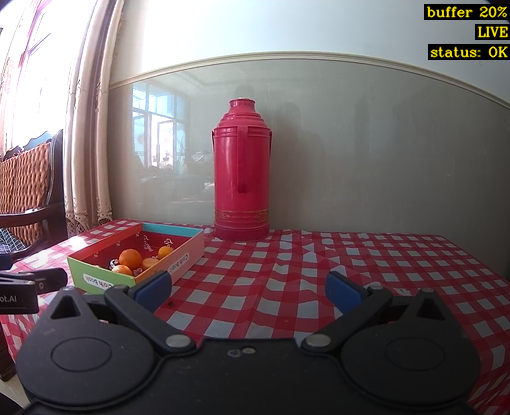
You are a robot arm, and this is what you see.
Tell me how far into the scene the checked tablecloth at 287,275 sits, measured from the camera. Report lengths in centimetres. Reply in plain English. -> 41.7 cm.
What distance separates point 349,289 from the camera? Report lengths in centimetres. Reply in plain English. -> 10.2 cm or so.
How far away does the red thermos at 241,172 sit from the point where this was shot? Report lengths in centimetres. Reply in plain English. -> 54.3 cm, roughly.
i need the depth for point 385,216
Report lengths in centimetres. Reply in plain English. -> Roughly 65.1 cm from the viewpoint.
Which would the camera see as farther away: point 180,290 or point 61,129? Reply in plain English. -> Point 61,129 lies farther out.
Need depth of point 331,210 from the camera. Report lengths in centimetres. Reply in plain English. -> About 68.6 cm.
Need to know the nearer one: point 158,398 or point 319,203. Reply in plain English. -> Point 158,398 is closer.
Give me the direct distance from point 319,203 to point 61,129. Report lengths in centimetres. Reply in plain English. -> That's roughly 108.6 cm.
